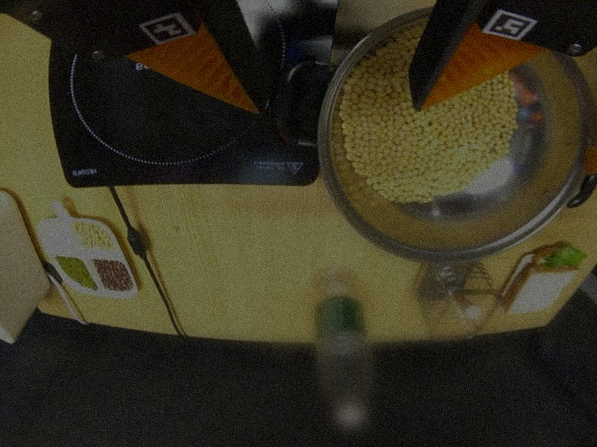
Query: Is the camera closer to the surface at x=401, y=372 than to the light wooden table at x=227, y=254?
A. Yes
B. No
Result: B.
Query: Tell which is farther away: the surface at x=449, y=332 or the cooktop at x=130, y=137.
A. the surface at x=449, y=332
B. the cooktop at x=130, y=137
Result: A.
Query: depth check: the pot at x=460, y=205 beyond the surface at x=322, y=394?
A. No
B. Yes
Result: A.
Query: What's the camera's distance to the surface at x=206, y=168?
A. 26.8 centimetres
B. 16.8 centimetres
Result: A.
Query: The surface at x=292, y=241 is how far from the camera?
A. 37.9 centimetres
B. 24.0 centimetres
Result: A.
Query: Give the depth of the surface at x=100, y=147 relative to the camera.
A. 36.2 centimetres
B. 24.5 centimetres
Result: B.
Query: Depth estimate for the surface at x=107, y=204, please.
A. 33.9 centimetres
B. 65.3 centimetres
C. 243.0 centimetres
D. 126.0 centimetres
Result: A.
